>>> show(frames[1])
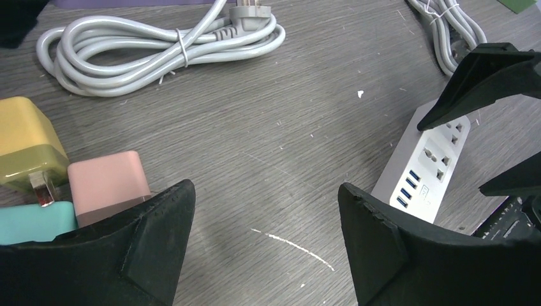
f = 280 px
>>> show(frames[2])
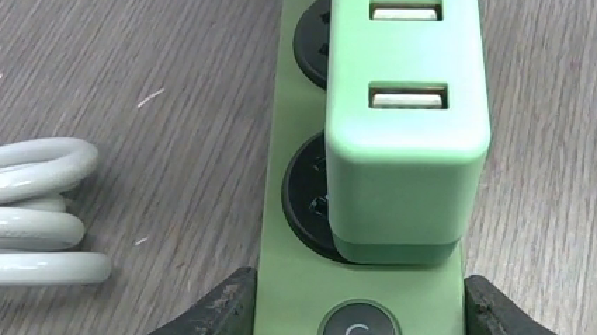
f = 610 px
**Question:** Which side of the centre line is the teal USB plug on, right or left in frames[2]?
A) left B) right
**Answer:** B)

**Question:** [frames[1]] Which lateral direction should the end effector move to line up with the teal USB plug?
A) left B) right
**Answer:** A)

